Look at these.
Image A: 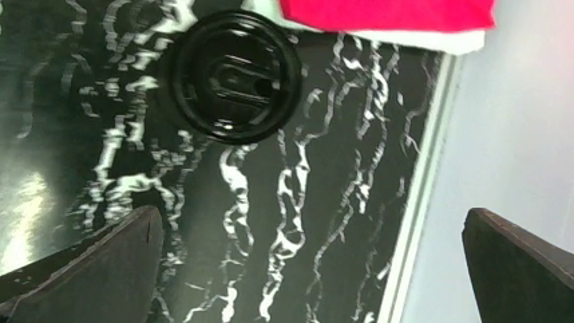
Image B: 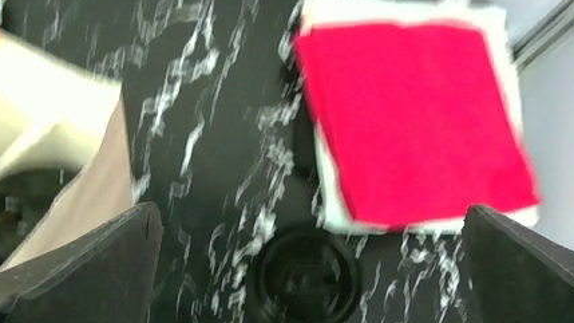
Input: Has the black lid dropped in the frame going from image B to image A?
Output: No
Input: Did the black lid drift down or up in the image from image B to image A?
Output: Up
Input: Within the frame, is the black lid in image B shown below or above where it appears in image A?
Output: Below
